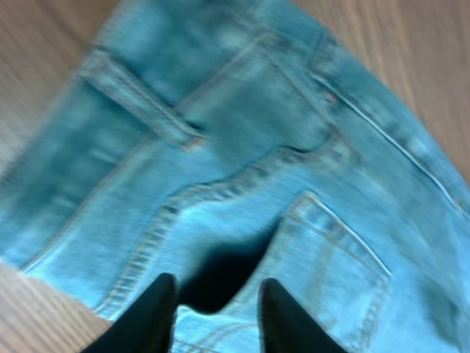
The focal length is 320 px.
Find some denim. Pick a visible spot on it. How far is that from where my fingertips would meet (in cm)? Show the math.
Where the fingertips would meet: pixel (217, 289), depth ≈ 9.5 cm
Denim: pixel (226, 138), depth ≈ 19.8 cm
Forward = object depth − fingertip depth = 19.8 − 9.5 = 10.3 cm
Right of the fingertips ≈ 0.5 cm
Down from the fingertips ≈ -5.7 cm
Distance = √(forward² + right² + down²) = √(10.3² + 0.5² + (-5.7)²) = 11.8 cm
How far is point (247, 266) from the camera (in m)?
0.218
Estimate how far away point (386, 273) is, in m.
0.258
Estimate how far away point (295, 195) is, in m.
0.216
